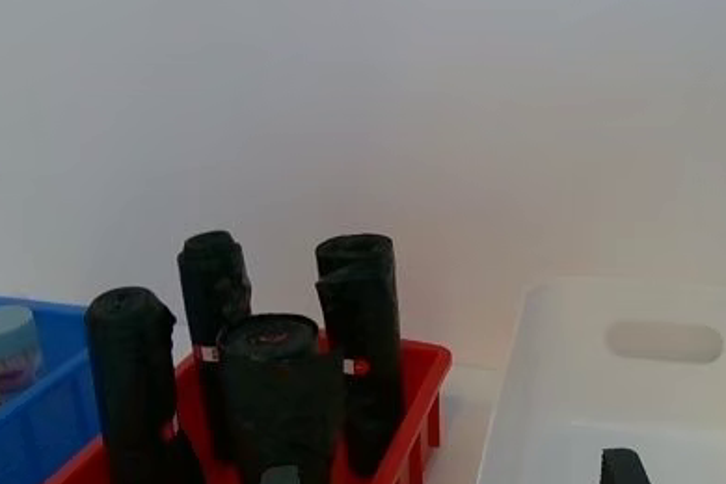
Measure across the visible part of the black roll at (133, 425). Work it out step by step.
True size ≈ 3.6 cm
Opposite edges: (103, 431), (175, 419)
Size in pixels = √((175 − 103)² + (431 − 419)²) = 73 px
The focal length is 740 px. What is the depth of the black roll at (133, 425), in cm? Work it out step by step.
Depth = focal length × true size ÷ size in pixels = 740 × 3.6 ÷ 73 = 36.5 cm
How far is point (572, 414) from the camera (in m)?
0.537
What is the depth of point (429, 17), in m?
0.528
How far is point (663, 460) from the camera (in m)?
0.498
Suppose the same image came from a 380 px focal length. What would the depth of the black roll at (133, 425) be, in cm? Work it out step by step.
Depth = focal length × true size ÷ size in pixels = 380 × 3.6 ÷ 73 = 18.7 cm
